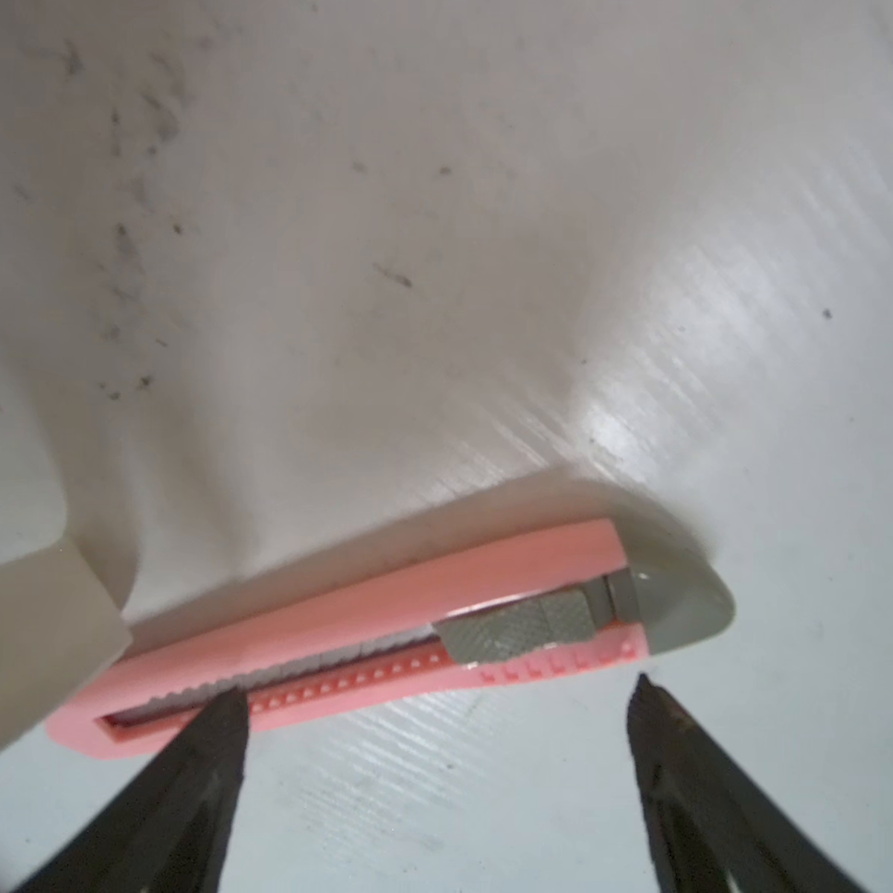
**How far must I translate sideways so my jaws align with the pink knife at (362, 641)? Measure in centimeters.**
1.5 cm left.

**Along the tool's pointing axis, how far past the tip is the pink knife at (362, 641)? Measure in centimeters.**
Around 1.8 cm.

